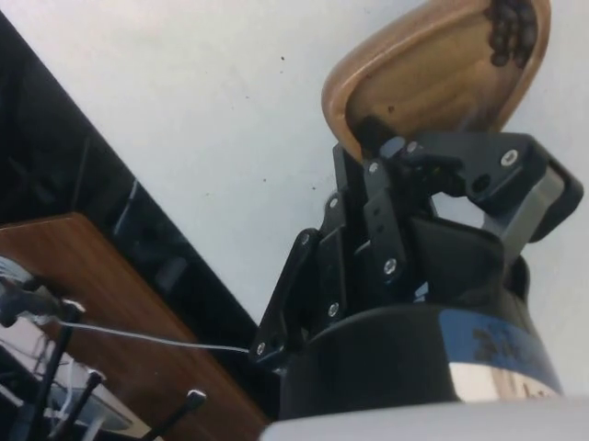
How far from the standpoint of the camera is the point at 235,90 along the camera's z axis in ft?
1.36

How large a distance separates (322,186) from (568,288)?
0.20 m

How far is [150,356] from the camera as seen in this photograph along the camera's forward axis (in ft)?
3.08

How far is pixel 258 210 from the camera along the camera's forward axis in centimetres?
50.3

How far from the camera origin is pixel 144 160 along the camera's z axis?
51.2cm

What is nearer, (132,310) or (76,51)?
(76,51)

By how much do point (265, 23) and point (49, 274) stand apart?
25.13 inches

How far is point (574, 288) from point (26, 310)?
775 millimetres

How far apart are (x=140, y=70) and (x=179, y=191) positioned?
0.417 ft

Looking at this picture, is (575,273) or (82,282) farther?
(82,282)

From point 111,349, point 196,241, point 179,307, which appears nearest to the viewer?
point 196,241

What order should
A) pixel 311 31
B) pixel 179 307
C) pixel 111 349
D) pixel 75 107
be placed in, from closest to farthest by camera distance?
pixel 311 31 < pixel 75 107 < pixel 179 307 < pixel 111 349

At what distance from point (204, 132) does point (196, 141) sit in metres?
0.01

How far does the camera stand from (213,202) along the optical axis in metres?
0.52

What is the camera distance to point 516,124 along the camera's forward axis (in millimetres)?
347

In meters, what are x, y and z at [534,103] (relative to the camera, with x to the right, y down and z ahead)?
(0.140, -0.075, 0.333)

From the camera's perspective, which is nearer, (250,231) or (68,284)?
(250,231)

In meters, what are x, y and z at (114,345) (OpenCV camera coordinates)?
(-0.313, 0.199, 0.967)

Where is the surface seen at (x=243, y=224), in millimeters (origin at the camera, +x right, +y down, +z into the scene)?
(-50, -5, 525)

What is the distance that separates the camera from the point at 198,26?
0.39 m

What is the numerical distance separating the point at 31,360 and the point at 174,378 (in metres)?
0.47

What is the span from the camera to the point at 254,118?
0.42 metres

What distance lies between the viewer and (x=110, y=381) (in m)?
1.11
